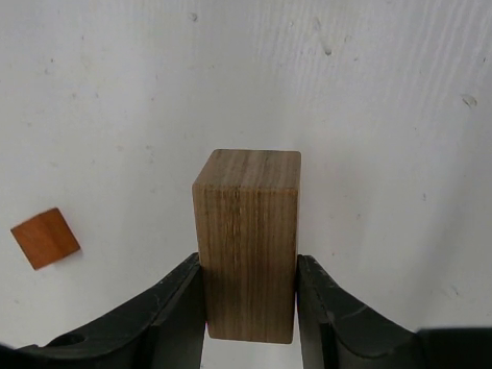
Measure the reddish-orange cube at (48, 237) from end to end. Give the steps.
True size ≈ 3.2 cm
Endpoints: (23, 251), (68, 227)
Size in pixels = √((68 − 23)² + (251 − 227)²) = 51 px
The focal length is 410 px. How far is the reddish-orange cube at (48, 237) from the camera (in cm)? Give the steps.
Distance = focal length × true size ÷ size in pixels = 410 × 3.2 ÷ 51 = 25.7 cm
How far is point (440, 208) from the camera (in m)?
0.176
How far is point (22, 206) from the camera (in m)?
0.257
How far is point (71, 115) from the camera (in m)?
0.222
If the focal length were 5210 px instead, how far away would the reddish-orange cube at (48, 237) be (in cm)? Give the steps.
Distance = focal length × true size ÷ size in pixels = 5210 × 3.2 ÷ 51 = 326.9 cm
